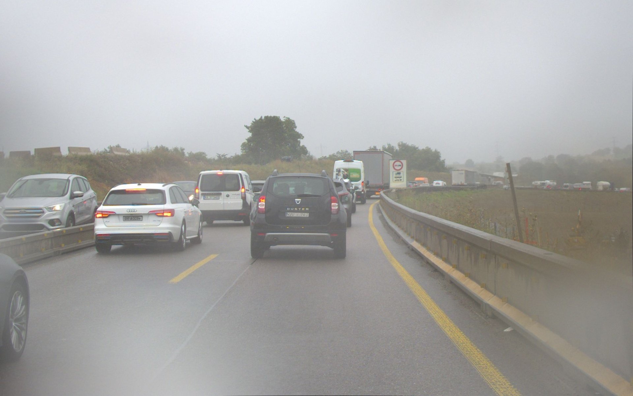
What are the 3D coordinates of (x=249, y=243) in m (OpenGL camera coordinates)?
(-1.17, -0.90, -20.47)

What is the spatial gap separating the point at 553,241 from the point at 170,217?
9.85 metres

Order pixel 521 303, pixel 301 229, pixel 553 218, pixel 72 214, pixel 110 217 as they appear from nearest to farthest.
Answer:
pixel 521 303 < pixel 553 218 < pixel 301 229 < pixel 110 217 < pixel 72 214

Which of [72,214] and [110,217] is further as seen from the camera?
[72,214]

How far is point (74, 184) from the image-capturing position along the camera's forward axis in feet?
71.6

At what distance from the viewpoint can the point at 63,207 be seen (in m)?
26.9

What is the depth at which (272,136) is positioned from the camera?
20.4m

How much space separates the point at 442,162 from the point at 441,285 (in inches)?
60.8

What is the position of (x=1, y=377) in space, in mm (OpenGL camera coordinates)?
(-2381, -1385, -8599)

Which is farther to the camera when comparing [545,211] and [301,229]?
[301,229]

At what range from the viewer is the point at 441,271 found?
14285mm

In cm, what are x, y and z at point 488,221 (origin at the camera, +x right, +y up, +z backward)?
(219, -34, -1421)

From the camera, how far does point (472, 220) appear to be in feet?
46.9

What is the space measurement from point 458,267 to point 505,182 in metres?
1.65

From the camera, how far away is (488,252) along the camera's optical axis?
46.8 feet

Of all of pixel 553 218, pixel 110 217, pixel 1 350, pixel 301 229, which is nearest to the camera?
pixel 1 350

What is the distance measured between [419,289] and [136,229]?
9.05 m

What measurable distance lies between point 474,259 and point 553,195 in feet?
4.15

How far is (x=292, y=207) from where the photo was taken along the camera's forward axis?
20381 millimetres

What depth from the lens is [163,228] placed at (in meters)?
22.0

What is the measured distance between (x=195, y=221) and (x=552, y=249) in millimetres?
10827

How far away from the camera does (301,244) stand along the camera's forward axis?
20470mm

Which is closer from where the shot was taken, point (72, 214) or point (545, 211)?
point (545, 211)
